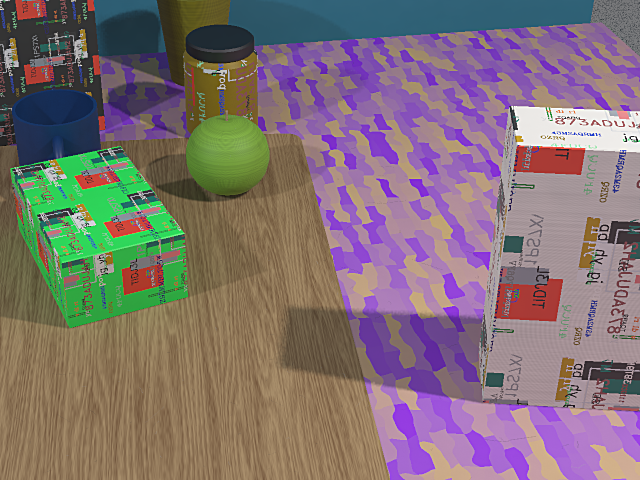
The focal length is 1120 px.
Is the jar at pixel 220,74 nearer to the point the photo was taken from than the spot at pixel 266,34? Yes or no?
yes
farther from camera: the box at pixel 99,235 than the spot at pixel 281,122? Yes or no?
no
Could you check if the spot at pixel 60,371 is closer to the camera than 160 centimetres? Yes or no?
yes
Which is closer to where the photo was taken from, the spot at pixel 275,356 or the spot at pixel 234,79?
the spot at pixel 275,356
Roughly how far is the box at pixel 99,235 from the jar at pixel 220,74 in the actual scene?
29.1 centimetres
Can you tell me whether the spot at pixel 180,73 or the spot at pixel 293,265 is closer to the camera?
the spot at pixel 293,265
